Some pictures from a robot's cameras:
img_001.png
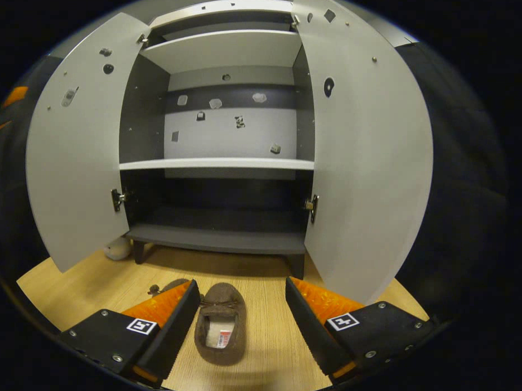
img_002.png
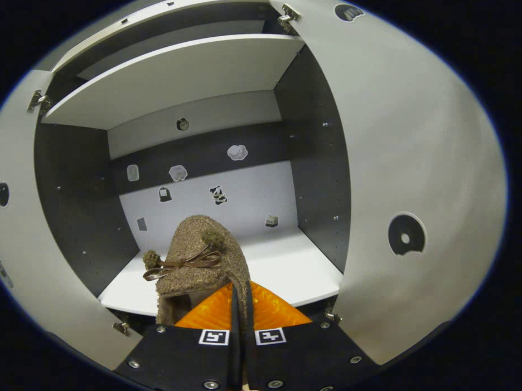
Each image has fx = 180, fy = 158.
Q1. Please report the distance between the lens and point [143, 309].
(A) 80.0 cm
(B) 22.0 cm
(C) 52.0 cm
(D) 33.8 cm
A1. B

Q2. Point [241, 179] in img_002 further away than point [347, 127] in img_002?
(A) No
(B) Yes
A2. B

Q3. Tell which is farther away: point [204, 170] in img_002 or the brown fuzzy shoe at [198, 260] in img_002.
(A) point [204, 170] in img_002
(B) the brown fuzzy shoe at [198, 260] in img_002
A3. A

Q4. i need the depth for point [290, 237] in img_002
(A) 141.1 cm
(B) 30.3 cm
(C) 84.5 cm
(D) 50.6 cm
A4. D

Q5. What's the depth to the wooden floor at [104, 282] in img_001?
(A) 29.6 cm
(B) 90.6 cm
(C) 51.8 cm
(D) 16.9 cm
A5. A

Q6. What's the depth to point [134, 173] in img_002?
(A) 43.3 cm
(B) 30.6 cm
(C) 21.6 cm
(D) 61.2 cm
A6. A

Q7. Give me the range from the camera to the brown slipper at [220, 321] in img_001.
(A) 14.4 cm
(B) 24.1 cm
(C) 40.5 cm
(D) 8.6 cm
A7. B

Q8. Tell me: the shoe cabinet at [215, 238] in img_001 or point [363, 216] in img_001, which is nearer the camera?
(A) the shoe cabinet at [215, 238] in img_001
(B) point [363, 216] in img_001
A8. B

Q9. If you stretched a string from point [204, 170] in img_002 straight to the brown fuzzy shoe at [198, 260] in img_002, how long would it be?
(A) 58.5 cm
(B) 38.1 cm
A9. B

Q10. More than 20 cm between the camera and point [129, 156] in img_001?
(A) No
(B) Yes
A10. B

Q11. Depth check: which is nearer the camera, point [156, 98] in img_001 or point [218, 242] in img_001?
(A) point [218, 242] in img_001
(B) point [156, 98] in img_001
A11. A

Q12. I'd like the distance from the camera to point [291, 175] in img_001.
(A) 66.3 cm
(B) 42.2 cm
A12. A

